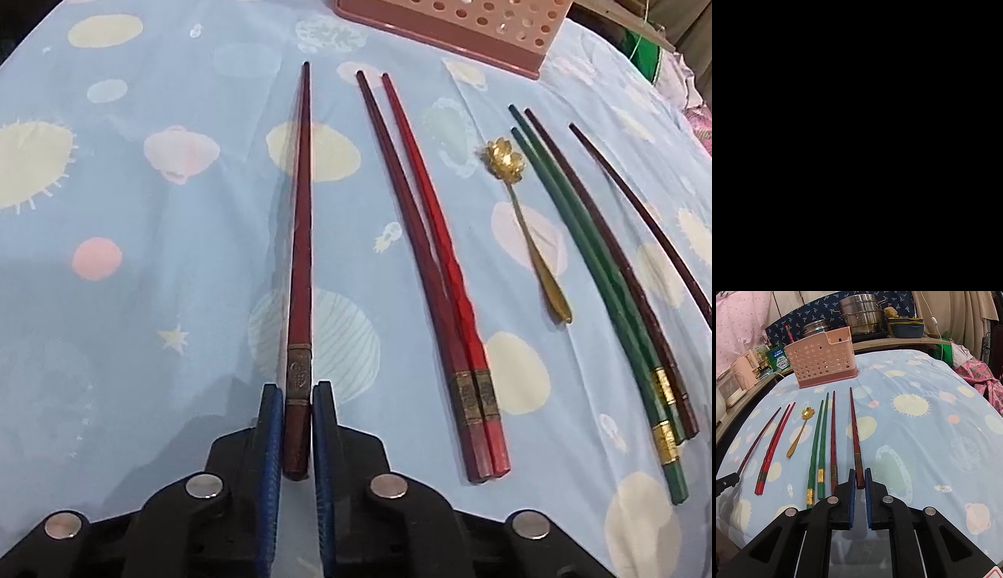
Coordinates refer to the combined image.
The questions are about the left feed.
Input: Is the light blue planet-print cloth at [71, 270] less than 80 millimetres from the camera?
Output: No
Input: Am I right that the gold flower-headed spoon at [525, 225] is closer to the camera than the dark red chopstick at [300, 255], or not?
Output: No
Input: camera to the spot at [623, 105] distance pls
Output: 388 millimetres
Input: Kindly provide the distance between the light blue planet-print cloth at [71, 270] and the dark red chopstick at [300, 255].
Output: 87 millimetres
